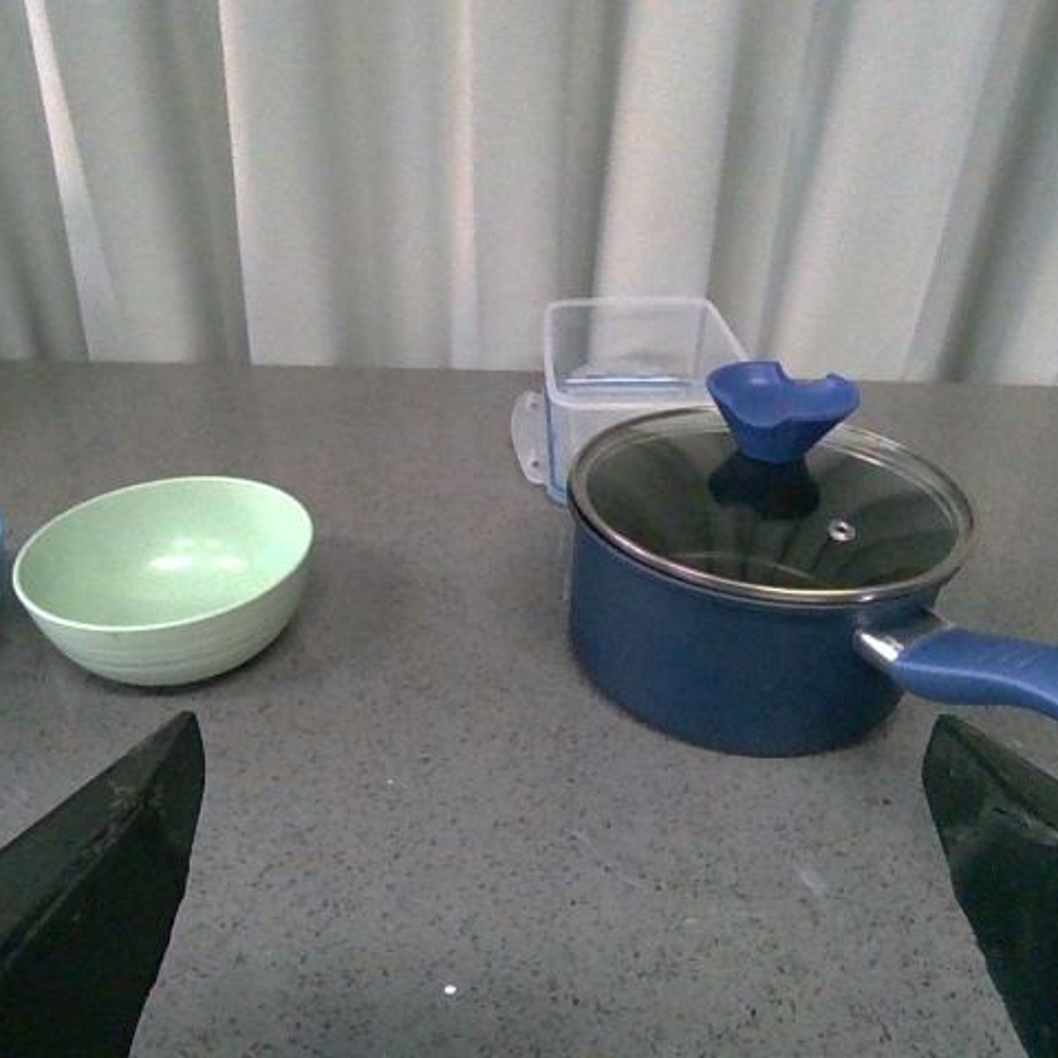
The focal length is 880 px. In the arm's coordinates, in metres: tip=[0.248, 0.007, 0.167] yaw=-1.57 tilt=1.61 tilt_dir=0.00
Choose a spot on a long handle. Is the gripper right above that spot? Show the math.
Long handle: at (942, 662)
Where the gripper would land: below the picture
Error right in the picture ≈ 0.148 m
Error up in the picture ≈ 0.166 m
Picture right, in the arm's axes = (cos(yaw), sin(yaw)) = (cos(-1.57), sin(-1.57)) = (0.001, -1.000)
Picture up, in the arm's axes = (-sin(yaw), cos(yaw)) = (1.000, 0.001)
Move = error right × picture right + error up × picture up = 0.148 × (0.001, -1.000) + 0.166 × (1.000, 0.001) = (0.166, -0.148) m
New position = tip + move = (0.248, 0.007) + (0.166, -0.148) = (0.414, -0.141) m
Length of the move = √(0.166² + (-0.148)²) = 0.222 m
Lined up (within 0.02 m)? 0.222 ≥ 0.02, so no
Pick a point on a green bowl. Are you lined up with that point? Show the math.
Green bowl: at (162, 583)
Where the gripper would land: below the picture
Error right in the picture ≈ -0.178 m
Error up in the picture ≈ 0.318 m
Picture right, in the arm's axes = (cos(yaw), sin(yaw)) = (cos(-1.57), sin(-1.57)) = (0.001, -1.000)
Picture up, in the arm's axes = (-sin(yaw), cos(yaw)) = (1.000, 0.001)
Move = error right × picture right + error up × picture up = -0.178 × (0.001, -1.000) + 0.318 × (1.000, 0.001) = (0.318, 0.178) m
New position = tip + move = (0.248, 0.007) + (0.318, 0.178) = (0.566, 0.185) m
Length of the move = √(0.318² + 0.178²) = 0.364 m
Lined up (within 0.02 m)? 0.364 ≥ 0.02, so no
